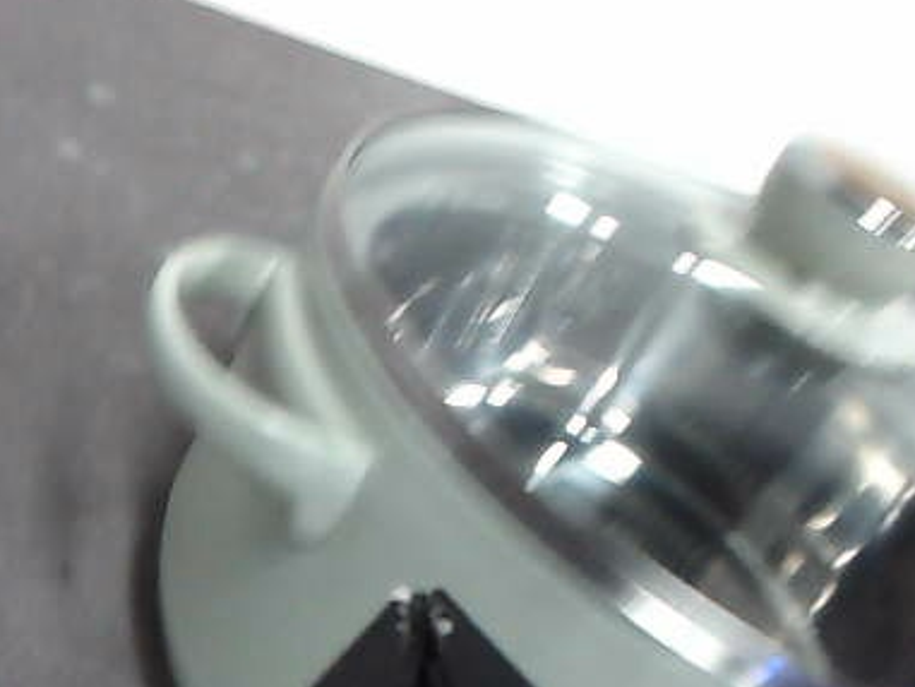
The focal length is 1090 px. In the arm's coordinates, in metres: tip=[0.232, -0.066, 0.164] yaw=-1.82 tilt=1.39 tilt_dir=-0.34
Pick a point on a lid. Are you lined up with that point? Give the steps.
Lid: at (908, 563)
Going straight down, the gripper lands: below the picture
Offset right in the picture ≈ 0.178 m
Offset up in the picture ≈ 0.148 m
Picture right, in the arm's axes = (cos(yaw), sin(yaw)) = (cos(-1.82), sin(-1.82)) = (-0.247, -0.969)
Picture up, in the arm's axes = (-sin(yaw), cos(yaw)) = (0.969, -0.247)
Move = offset right × picture right + offset up × picture up = 0.178 × (-0.247, -0.969) + 0.148 × (0.969, -0.247) = (0.099, -0.209) m
New position = tip + move = (0.232, -0.066) + (0.099, -0.209) = (0.331, -0.275) m
Length of the move = √(0.099² + (-0.209)²) = 0.231 m
Lined up (within 0.02 m)? 0.231 ≥ 0.02, so no
